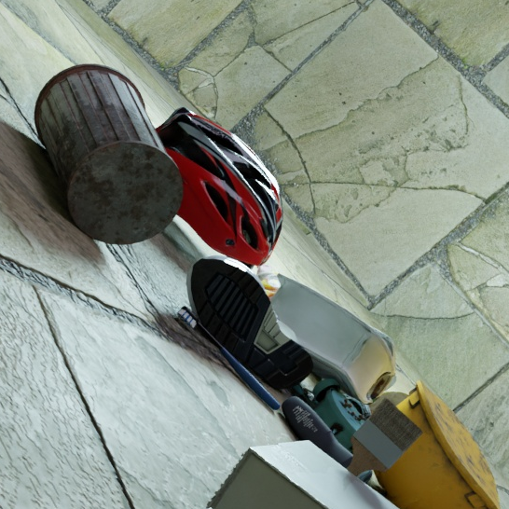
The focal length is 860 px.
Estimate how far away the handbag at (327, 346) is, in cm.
122.2
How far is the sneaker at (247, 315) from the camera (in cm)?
106.9
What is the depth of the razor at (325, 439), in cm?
100.2
